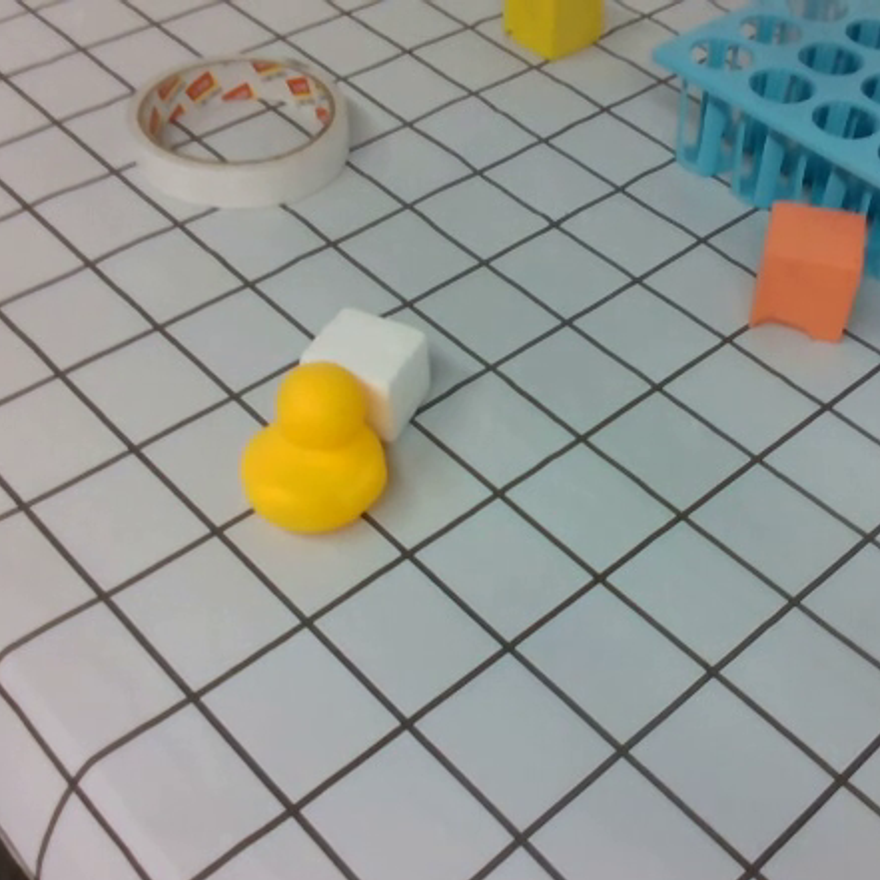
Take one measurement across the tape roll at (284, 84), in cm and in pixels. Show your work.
Real size ≈ 9.2 cm
Edge pixels: (132, 132), (348, 132)
Size in pixels = 348 - 132 = 216 px
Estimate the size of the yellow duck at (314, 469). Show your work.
Real size ≈ 5.2 cm
Edge pixels: (282, 526), (361, 387)
Size in pixels = √((361 - 282)² + (526 - 387)²) = 160 px
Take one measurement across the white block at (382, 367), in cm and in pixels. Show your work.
Real size ≈ 4.2 cm
Edge pixels: (334, 320), (420, 403)
Size in pixels = √((420 - 334)² + (403 - 320)²) = 120 px
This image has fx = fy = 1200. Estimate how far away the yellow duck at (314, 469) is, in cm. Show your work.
Depth = focal length × real size / size in pixels = 1200 × 5.2 / 160 = 39.0 cm
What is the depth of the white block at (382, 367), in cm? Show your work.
Depth = focal length × real size / size in pixels = 1200 × 4.2 / 120 = 42.0 cm
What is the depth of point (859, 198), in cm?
50.0
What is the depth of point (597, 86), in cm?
60.3
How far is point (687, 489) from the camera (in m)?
0.413
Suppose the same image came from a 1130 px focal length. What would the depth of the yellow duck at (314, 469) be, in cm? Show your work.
Depth = focal length × real size / size in pixels = 1130 × 5.2 / 160 = 36.7 cm
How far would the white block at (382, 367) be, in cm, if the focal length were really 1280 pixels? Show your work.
Depth = focal length × real size / size in pixels = 1280 × 4.2 / 120 = 44.8 cm
